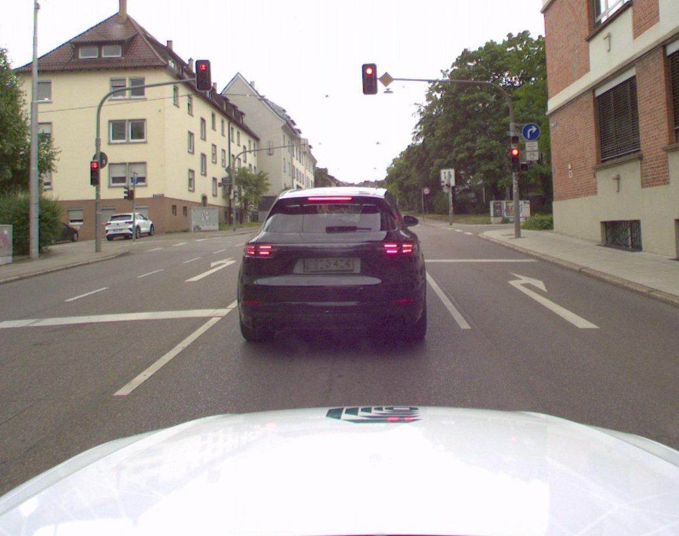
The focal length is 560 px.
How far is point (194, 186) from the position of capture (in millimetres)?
43777

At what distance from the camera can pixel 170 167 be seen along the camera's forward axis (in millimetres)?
38594

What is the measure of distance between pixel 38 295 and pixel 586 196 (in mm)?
14271

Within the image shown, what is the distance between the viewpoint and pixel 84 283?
12333 millimetres

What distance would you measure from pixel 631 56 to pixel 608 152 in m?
3.01

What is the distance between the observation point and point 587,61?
50.6ft

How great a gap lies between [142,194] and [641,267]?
33.4m

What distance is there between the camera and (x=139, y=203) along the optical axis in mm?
37884

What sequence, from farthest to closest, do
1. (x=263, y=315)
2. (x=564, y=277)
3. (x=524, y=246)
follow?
(x=524, y=246) → (x=564, y=277) → (x=263, y=315)

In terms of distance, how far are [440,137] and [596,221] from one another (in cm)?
2851

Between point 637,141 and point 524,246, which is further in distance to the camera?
point 524,246

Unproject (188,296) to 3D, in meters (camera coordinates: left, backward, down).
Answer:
(2.40, -9.36, 0.40)

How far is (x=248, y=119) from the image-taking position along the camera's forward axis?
223 ft

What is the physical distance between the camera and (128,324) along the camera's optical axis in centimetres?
760

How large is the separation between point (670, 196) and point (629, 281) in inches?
143

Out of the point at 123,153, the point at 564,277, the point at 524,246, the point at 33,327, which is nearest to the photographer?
the point at 33,327

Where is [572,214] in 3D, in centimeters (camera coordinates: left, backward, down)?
(-741, -1747, -171)

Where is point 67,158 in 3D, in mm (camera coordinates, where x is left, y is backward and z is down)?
(18020, -37878, -7344)

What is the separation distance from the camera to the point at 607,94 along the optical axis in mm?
14639

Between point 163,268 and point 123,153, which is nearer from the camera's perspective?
point 163,268

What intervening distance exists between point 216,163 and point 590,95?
3930 cm

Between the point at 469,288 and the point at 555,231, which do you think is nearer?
the point at 469,288

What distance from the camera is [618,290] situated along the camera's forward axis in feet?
29.5
